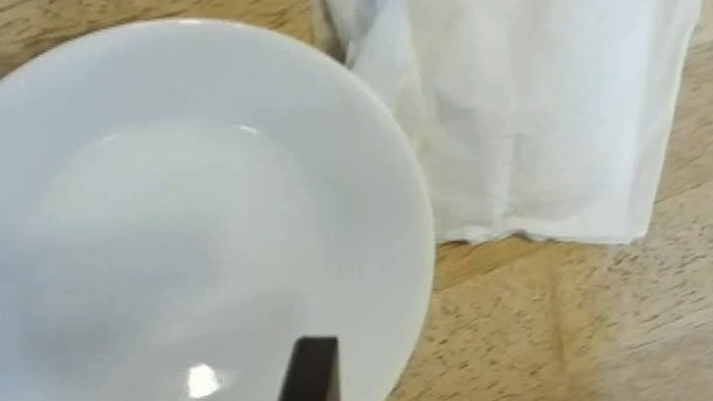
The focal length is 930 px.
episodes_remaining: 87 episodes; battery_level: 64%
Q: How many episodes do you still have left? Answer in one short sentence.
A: I have 87 episodes left.
Q: how about the folded white napkin at (518,42), is it farther than 42 centimeters from the camera
A: no
Q: Distance, the spot at pixel (320,62) to the folded white napkin at (518,42)? In centimeters, please.
A: I get 7.5 centimeters.
Q: Depth comparison between the spot at pixel (320,62) and the spot at pixel (475,304): which is farther?
A: The spot at pixel (475,304) sits farther back.
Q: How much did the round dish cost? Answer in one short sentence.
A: I can't tell what it cost from a photo.
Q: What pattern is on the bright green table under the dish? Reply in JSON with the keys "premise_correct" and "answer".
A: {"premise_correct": false, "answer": "The table isn't bright green; it has a light brown wood-grain surface."}
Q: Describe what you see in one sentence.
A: A white plate sits on a light brown wooden table next to a folded white napkin, with a dark, blurry object poking in at the bottom edge.
